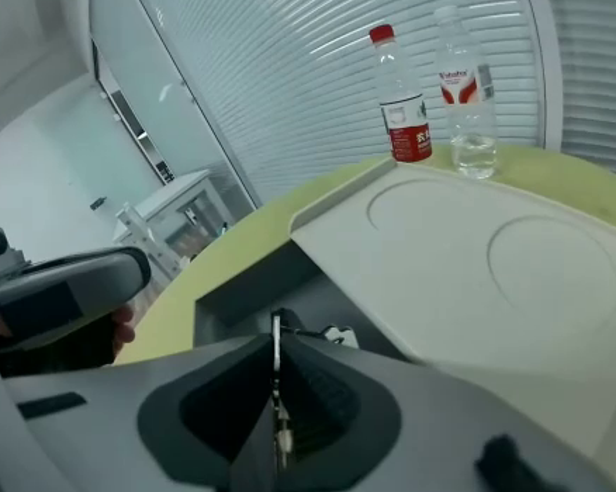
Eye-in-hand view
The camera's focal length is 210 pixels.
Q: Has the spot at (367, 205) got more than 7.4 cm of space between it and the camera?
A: Yes
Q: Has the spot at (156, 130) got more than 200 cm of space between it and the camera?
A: No
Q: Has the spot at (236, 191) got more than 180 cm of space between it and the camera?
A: No
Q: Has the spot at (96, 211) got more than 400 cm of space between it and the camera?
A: No
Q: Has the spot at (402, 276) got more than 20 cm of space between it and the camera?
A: No
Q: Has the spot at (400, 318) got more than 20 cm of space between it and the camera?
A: No
